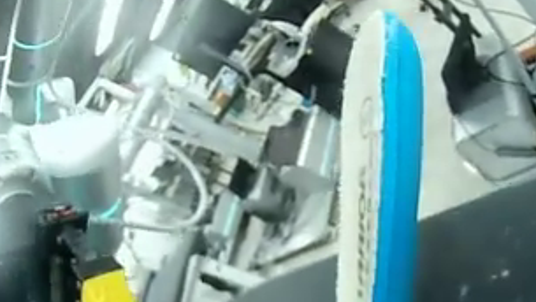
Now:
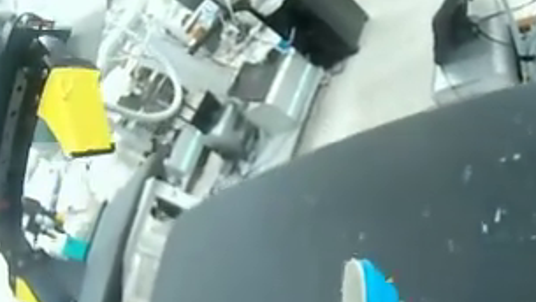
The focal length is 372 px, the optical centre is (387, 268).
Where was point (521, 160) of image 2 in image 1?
[509, 277]
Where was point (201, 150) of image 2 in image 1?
[241, 215]
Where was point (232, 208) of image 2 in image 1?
out of view
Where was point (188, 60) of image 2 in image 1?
[216, 129]
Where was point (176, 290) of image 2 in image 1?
out of view
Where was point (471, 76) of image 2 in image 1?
[488, 122]
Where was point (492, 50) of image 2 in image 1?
[504, 91]
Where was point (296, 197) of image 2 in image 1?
out of view
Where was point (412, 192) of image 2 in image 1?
out of view
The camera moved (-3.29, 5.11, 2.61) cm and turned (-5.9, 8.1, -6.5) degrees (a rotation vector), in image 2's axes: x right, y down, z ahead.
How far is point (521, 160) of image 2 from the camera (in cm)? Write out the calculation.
Same point in image 1: (509, 277)
Lens distortion: too large to triangulate
Depth by eye: about 19.6 cm
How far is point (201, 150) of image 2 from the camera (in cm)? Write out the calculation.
Same point in image 1: (241, 215)
Lens distortion: too large to triangulate
Depth by eye: about 284.4 cm
